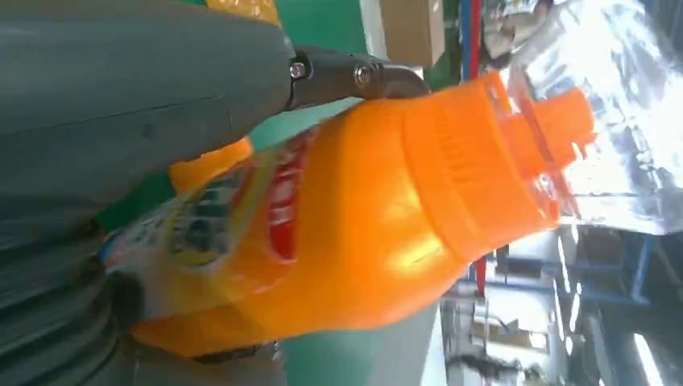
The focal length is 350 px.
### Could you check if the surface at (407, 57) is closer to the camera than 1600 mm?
yep

